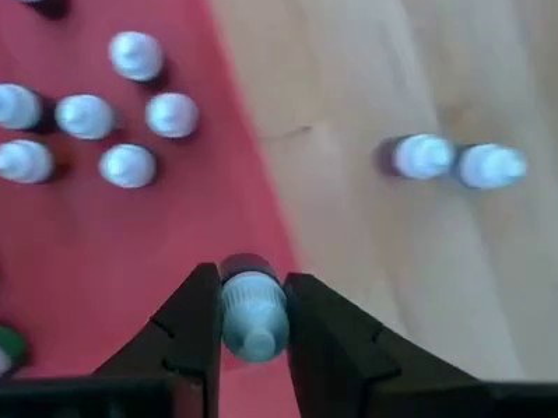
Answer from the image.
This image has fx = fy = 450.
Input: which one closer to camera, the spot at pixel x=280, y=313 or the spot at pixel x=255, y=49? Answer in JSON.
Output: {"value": "spot at pixel x=280, y=313"}
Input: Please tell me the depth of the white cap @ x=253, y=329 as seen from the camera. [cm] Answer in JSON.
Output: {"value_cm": 8.9}
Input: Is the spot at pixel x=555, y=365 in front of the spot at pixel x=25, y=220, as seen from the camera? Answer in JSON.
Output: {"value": false}
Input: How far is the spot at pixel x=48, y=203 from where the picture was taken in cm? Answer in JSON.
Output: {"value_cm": 20.7}
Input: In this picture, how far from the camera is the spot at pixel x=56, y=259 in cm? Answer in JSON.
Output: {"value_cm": 21.1}
